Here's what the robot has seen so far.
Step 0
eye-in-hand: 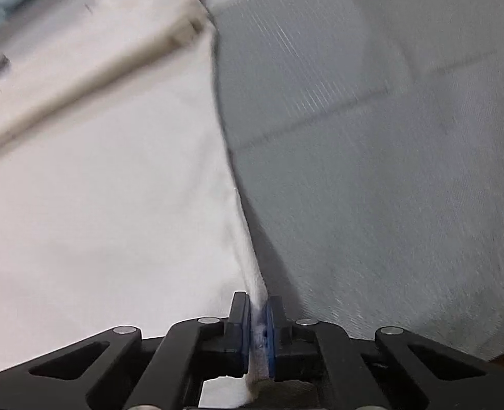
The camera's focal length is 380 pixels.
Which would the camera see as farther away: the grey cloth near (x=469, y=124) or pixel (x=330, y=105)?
Pixel (x=330, y=105).

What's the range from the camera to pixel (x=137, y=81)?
341 millimetres.

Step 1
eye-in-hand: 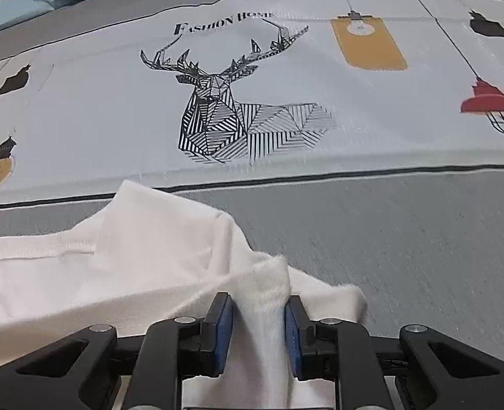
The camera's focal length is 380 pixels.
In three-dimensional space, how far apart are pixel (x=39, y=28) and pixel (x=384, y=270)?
657 millimetres.

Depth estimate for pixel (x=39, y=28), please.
548 millimetres.

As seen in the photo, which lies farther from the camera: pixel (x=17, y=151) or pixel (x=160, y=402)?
Pixel (x=17, y=151).

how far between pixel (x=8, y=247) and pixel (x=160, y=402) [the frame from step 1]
255 millimetres.

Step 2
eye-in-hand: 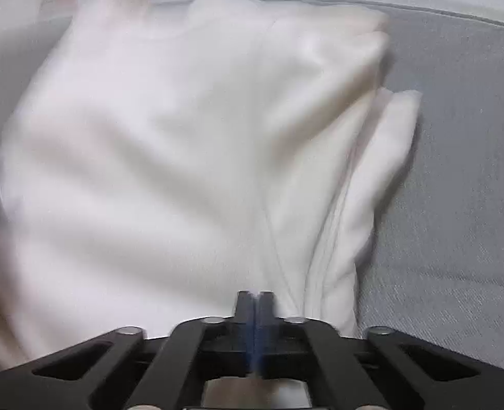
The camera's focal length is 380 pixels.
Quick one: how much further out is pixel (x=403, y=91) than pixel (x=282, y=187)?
70 millimetres.

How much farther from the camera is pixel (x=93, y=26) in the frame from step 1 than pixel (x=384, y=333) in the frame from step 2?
401 millimetres.

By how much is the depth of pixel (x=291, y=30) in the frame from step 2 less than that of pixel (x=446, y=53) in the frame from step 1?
165 millimetres.

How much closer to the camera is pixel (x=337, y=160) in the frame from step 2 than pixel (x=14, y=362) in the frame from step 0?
85 millimetres.

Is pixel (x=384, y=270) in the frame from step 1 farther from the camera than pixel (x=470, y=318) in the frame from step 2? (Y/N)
Y.

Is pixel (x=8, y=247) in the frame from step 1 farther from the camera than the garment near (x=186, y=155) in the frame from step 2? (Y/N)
Y.

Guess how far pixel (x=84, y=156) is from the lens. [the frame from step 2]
164 millimetres.

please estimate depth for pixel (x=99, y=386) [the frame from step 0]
65 millimetres.

